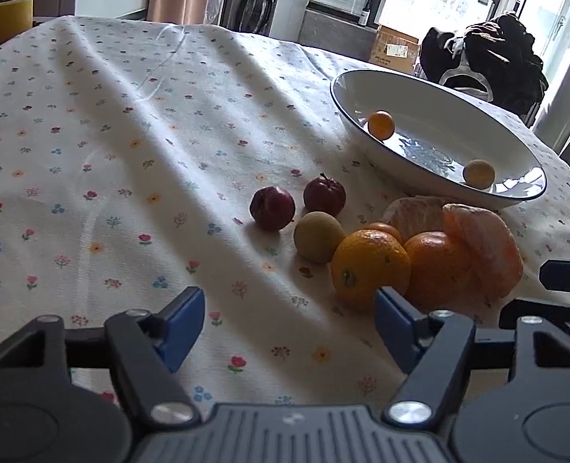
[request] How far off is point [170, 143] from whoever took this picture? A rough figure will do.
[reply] ~0.25 metres
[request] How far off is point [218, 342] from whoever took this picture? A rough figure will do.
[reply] ~0.17 metres
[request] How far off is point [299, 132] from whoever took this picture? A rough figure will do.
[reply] ~0.31 metres
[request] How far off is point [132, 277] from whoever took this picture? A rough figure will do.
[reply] ~0.18 metres
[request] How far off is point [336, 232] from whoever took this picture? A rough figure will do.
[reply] ~0.21 metres
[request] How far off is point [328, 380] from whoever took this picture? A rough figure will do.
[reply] ~0.17 metres
